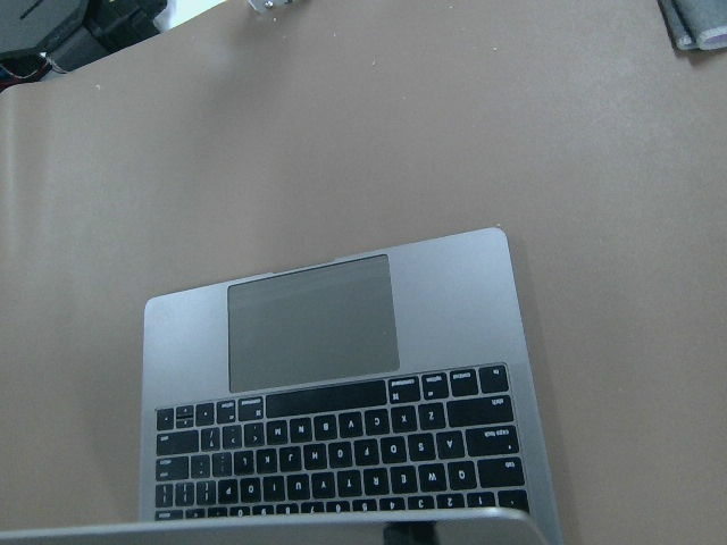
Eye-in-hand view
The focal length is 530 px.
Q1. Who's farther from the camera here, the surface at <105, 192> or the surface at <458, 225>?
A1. The surface at <105, 192>

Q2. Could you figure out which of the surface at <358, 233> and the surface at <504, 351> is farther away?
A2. The surface at <358, 233>

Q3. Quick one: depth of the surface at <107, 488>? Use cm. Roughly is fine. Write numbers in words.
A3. Forty-three centimetres

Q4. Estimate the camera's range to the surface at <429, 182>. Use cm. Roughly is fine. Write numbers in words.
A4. Forty centimetres

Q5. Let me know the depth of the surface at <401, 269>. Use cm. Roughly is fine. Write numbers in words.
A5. Thirty-eight centimetres

